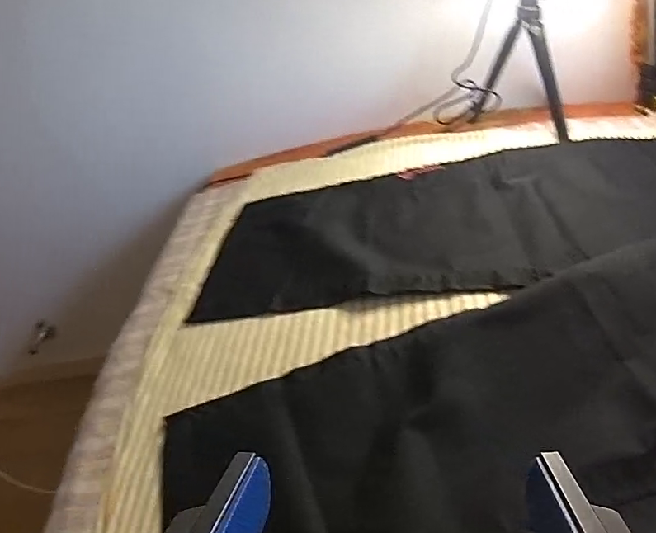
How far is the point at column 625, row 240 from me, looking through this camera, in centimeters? 35.4
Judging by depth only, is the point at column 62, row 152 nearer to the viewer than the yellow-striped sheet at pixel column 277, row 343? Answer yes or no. no
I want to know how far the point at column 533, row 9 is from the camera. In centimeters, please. 52.5
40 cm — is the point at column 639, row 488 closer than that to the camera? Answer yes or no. yes
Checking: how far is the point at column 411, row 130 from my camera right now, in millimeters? 644
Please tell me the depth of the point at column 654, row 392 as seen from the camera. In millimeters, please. 226
